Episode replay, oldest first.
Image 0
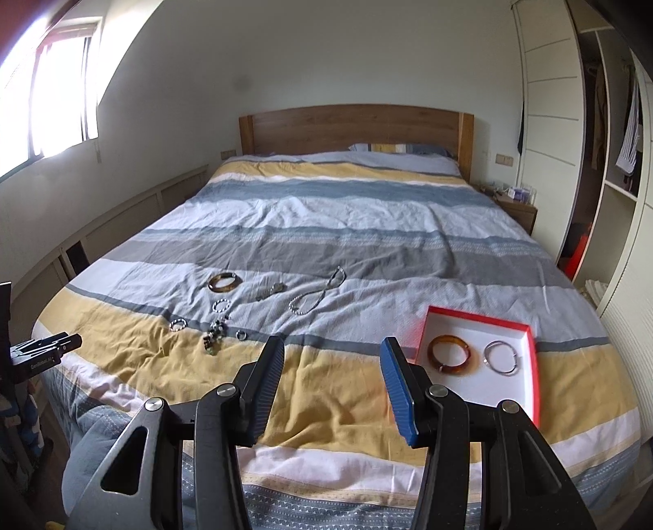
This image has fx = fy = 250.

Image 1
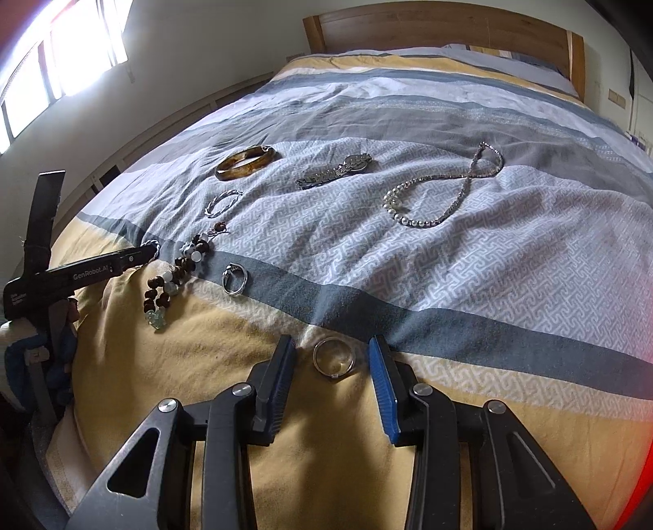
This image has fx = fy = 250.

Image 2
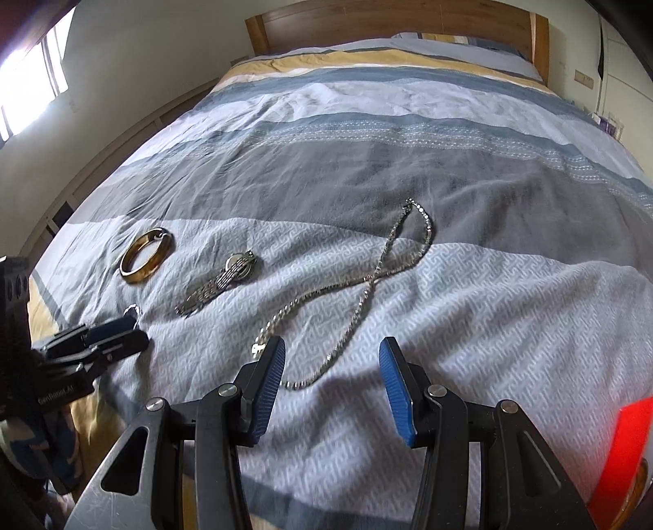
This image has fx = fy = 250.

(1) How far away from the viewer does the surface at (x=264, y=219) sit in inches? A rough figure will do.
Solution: 8 inches
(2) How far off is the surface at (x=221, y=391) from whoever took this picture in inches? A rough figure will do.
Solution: 3 inches
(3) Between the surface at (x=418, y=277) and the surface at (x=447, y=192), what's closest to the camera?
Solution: The surface at (x=418, y=277)
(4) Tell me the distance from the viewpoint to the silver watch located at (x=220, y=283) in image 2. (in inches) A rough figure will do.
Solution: 7 inches
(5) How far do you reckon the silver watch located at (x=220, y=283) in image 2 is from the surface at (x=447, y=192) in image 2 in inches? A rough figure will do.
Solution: 8 inches
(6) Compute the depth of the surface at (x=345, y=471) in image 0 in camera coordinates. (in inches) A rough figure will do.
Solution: 9 inches
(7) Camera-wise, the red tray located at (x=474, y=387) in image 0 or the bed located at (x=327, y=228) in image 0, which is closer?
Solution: The red tray
